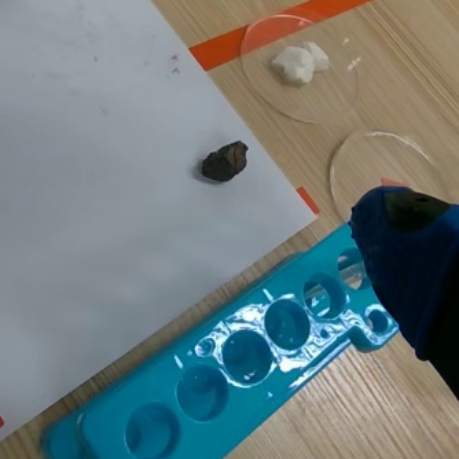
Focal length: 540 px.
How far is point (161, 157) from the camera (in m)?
0.316
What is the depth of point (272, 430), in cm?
27.1
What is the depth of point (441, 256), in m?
0.092
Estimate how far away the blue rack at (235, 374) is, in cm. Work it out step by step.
Real size ≈ 5.2 cm
Edges: (188, 332), (254, 426)
Apparent size = √((254 - 188)² + (426 - 332)²) = 115 px
Distance from the camera = focal length × real size / apparent size = 540 × 5.2 / 115 = 24.4 cm
